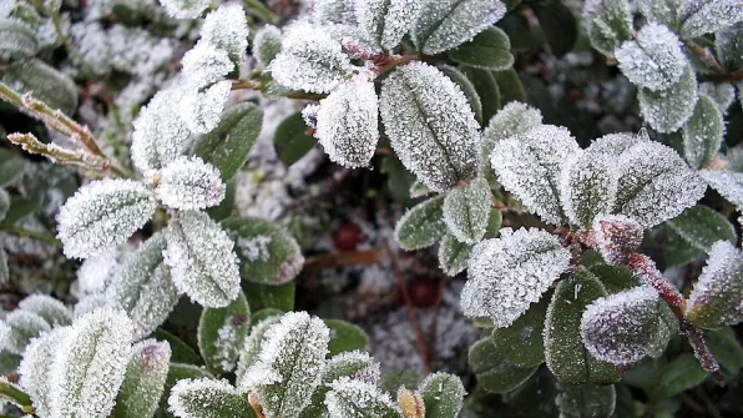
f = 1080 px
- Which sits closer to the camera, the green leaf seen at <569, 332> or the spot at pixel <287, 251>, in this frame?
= green leaf seen at <569, 332>
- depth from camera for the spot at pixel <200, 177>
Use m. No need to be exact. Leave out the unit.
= 0.18
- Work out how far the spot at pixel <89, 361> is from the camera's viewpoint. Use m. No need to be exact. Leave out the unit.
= 0.17
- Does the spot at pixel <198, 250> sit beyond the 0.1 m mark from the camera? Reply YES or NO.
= YES.
